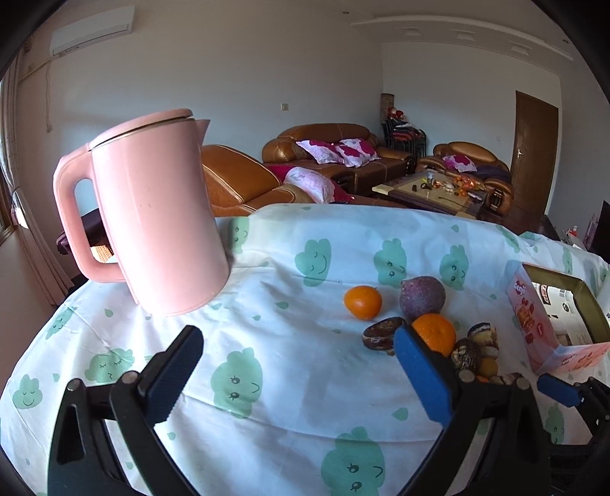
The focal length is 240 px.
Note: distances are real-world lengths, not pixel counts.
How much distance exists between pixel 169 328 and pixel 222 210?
2.973 feet

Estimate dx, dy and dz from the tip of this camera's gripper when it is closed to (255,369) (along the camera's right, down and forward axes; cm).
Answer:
(-3.7, 5.8, 5.2)

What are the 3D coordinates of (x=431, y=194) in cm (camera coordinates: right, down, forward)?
(99.8, -49.8, 149.9)

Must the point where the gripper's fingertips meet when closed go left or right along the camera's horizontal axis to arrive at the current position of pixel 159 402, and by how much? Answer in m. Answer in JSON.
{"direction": "left", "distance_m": 0.047}

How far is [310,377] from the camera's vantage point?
6.87 inches

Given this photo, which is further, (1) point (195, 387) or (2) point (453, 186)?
(2) point (453, 186)

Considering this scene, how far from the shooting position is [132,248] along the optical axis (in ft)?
0.648

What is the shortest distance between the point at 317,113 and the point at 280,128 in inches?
26.97

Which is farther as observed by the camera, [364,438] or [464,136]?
[464,136]

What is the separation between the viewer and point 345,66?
8.661 feet

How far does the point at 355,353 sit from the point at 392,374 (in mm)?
39

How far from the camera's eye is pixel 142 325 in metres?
0.223

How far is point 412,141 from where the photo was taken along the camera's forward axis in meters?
3.187

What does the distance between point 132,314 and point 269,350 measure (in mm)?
189

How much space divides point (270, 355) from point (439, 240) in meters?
0.246

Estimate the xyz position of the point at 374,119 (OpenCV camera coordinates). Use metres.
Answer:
(1.402, -2.589, 3.552)

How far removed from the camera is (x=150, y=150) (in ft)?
0.523

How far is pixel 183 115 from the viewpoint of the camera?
173 millimetres

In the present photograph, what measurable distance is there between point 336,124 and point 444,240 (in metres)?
3.121

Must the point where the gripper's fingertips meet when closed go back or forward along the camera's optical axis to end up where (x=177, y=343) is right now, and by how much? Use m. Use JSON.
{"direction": "back", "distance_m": 0.048}

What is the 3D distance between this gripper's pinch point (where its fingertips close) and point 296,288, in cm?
14.2

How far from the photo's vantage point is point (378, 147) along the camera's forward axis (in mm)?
3220

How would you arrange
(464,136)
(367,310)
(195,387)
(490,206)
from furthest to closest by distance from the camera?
(464,136), (490,206), (367,310), (195,387)

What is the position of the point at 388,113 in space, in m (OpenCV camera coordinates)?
(1.622, -2.662, 3.355)

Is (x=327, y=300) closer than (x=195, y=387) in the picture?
No

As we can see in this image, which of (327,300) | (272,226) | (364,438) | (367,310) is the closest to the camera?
(364,438)

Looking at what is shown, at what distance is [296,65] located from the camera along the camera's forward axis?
2156mm
